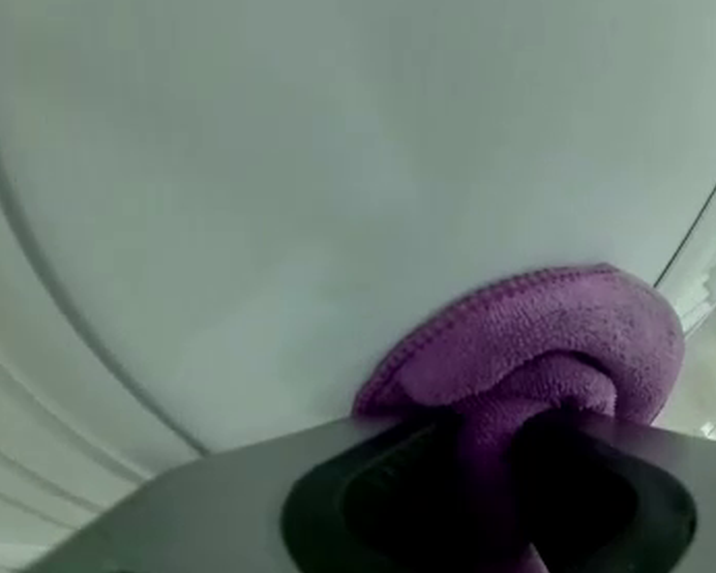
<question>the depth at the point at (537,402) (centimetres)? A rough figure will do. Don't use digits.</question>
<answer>eight centimetres</answer>
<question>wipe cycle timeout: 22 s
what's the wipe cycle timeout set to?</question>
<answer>22 s</answer>
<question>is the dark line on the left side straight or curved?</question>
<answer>It's curved, bending down toward the bottom of the frame.</answer>
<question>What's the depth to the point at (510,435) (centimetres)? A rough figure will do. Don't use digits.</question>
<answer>eight centimetres</answer>
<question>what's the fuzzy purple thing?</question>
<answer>It's a cloth with a stitched edge, bunched up in the gripper.</answer>
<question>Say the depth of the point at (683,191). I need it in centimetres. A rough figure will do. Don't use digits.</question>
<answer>six centimetres</answer>
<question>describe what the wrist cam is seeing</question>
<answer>A gripper with dark fingertips is holding a bunched purple cloth against a large, smooth, pale surface.</answer>
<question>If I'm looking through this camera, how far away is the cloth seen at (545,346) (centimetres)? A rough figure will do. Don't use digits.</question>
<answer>eight centimetres</answer>
